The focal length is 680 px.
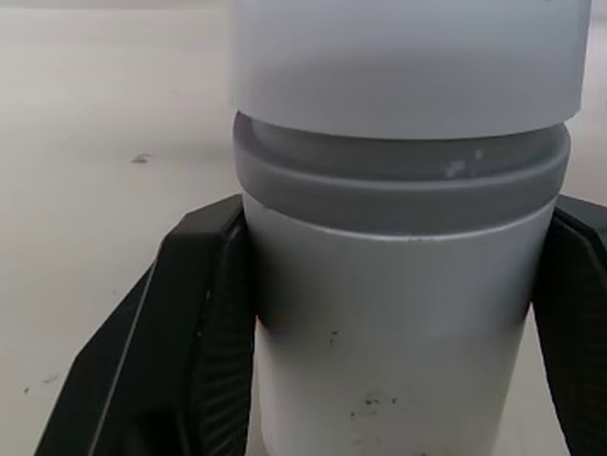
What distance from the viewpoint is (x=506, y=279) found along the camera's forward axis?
80mm

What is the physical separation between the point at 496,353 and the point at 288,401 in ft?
0.098

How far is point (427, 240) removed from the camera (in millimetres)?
73

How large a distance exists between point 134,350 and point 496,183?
4.1 centimetres

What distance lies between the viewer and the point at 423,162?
2.75 inches

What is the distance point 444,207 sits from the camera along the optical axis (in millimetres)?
71

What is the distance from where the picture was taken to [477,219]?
7.3 cm

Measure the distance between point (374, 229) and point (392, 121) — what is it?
0.040 feet

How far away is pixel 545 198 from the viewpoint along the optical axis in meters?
0.077

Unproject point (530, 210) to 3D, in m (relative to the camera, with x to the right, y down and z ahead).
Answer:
(0.026, -0.002, 0.076)

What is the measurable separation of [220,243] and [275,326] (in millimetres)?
16

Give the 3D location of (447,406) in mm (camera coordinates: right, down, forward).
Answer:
(19, 23, 89)

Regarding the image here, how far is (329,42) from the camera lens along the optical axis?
0.220 ft

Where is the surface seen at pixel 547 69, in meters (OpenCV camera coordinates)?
(0.026, -0.017, 0.069)

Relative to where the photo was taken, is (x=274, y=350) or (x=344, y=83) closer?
(x=344, y=83)

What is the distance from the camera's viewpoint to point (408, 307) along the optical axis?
78 mm

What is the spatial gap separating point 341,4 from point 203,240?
32 mm

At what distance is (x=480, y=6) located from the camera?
6.5cm

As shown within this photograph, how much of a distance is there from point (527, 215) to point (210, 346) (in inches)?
1.49
